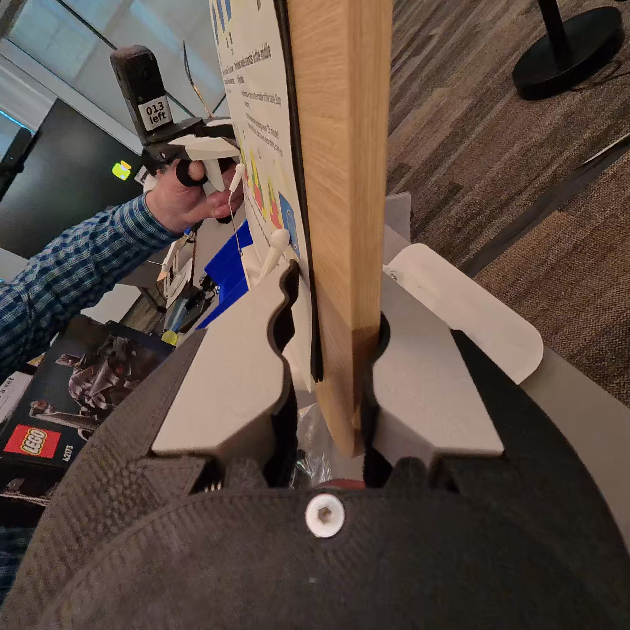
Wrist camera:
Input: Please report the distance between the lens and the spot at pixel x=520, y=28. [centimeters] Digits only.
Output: 156.5
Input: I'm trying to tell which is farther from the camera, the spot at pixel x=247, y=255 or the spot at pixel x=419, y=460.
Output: spot at pixel x=247, y=255
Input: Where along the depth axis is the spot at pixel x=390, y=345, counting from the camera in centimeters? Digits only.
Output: 8.7
